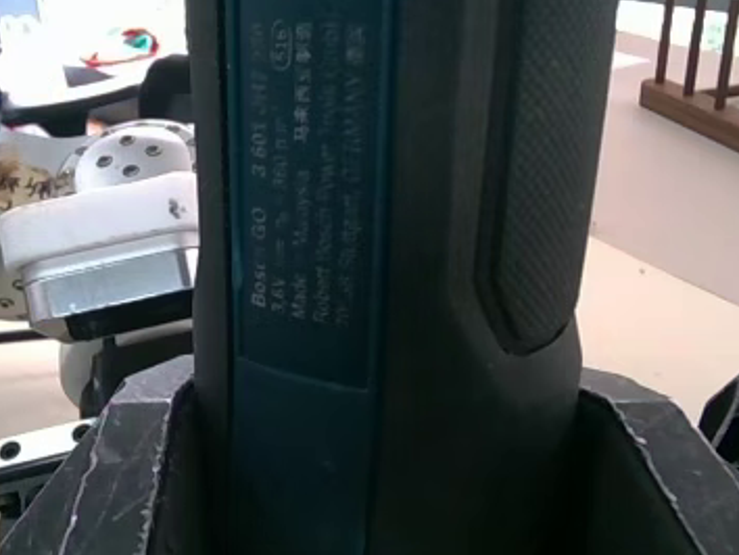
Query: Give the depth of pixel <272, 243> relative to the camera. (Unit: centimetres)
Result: 6.5 cm
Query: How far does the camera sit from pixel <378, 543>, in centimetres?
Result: 7.2 cm
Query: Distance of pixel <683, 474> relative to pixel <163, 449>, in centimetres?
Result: 4.4 cm
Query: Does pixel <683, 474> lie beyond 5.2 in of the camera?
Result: nope
